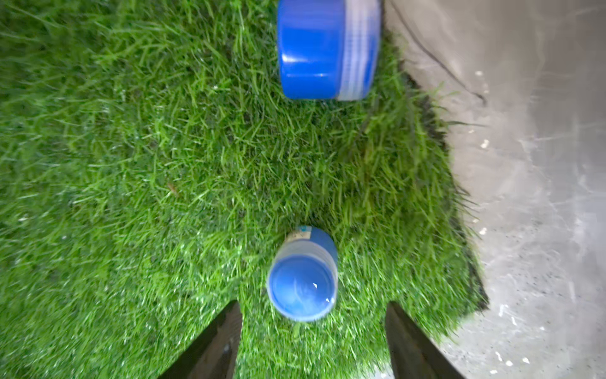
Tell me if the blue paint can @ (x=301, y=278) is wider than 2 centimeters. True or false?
True.
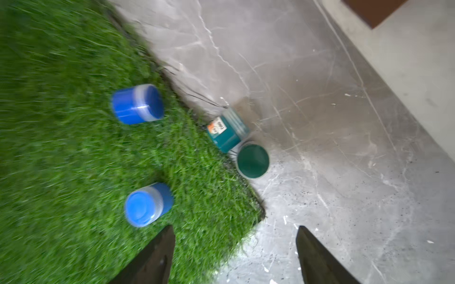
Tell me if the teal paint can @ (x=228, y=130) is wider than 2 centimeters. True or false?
True.
